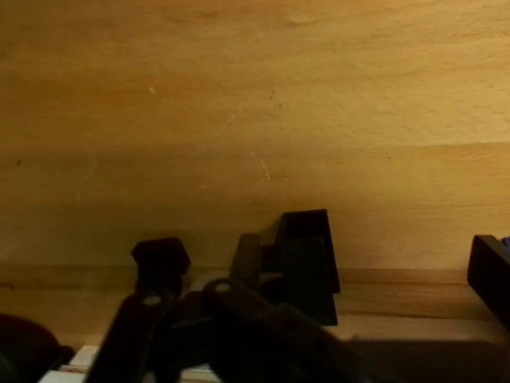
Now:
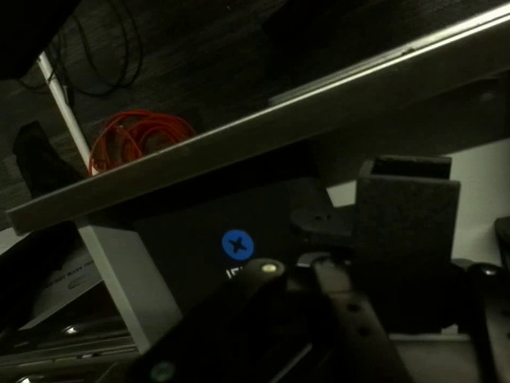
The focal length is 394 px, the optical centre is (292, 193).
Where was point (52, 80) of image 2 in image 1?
out of view
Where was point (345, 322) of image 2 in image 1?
on the gripper
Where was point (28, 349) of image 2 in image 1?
out of view
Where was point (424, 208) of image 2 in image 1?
moved
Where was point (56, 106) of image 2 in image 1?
out of view
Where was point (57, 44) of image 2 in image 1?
out of view
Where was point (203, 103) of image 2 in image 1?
out of view
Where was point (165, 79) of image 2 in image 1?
out of view
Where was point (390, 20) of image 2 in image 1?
out of view
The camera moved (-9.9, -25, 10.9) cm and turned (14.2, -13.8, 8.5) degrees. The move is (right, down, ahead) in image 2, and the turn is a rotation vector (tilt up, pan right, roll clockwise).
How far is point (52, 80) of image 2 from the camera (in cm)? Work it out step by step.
Same point in image 1: out of view, so can't triangulate
Depth ≈ 130.7 cm
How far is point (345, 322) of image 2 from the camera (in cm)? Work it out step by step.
Same point in image 1: it moves with the camera, so can't triangulate
Depth ≈ 9.2 cm
